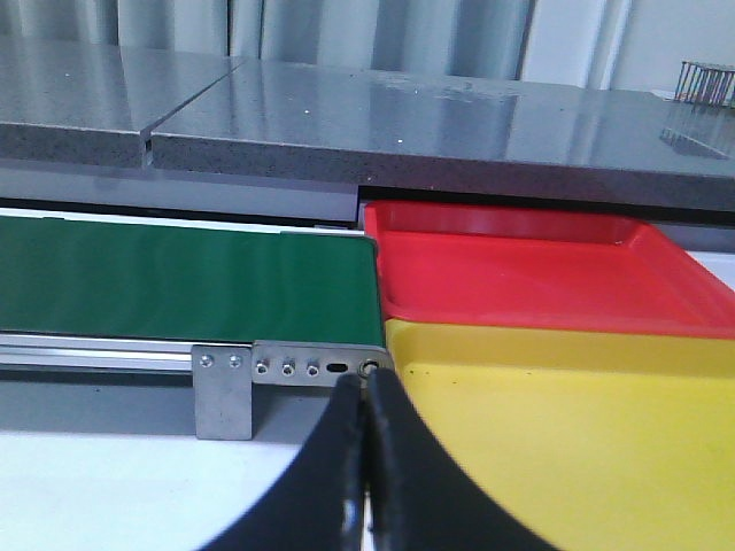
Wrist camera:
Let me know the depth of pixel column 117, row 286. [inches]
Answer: It's 14 in away.
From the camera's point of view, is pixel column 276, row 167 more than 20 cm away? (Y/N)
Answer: Y
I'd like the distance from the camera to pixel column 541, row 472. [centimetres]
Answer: Pixel column 541, row 472 sits about 34 cm away.
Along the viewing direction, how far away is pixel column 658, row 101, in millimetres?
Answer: Pixel column 658, row 101 sits about 1059 mm away.
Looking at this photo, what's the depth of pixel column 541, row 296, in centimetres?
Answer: The depth is 53 cm.
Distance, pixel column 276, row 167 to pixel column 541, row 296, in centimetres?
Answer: Best guess: 30 cm.
